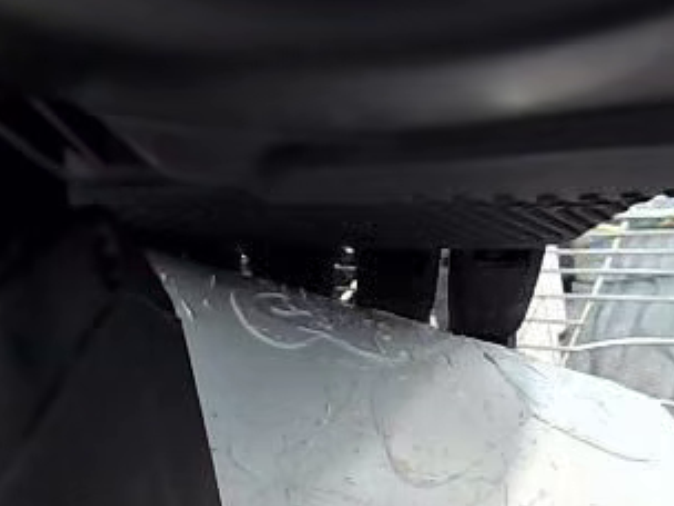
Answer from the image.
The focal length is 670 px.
Input: Which of the surface at <542, 418> and the surface at <145, 442> is at the front, depth-wise?
Output: The surface at <145, 442>
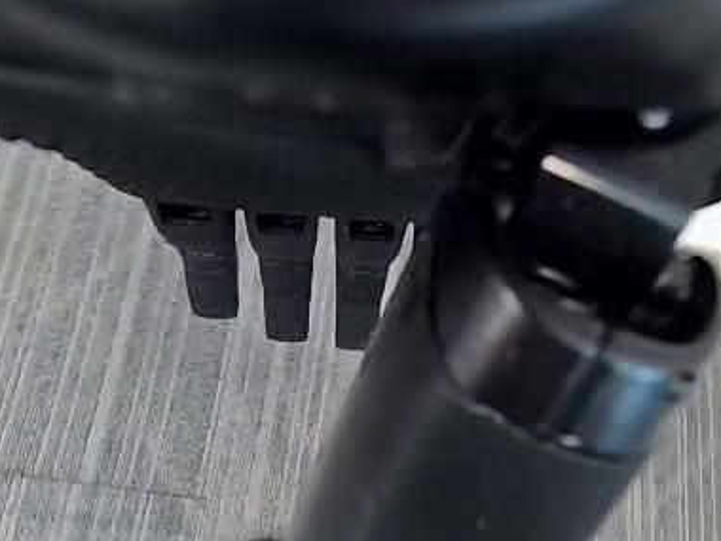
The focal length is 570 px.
Input: Which of the surface at <18, 130> and the surface at <194, 447> is at the front, depth-wise?
Output: The surface at <18, 130>
